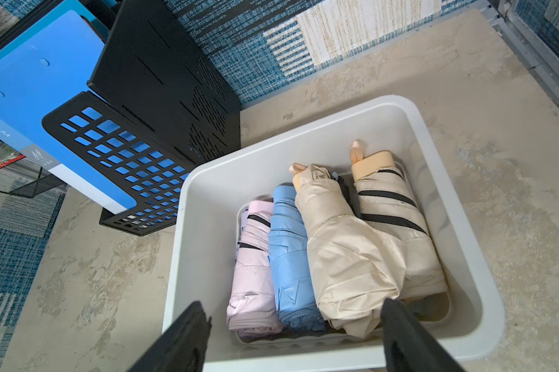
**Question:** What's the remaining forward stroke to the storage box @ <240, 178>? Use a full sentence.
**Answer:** The gripper's remaining advance to be level with the storage box @ <240, 178> is 24.3 centimeters.

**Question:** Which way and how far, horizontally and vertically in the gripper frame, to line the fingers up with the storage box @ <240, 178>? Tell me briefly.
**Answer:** Shift 7.7 centimeters left and 6.9 centimeters down.

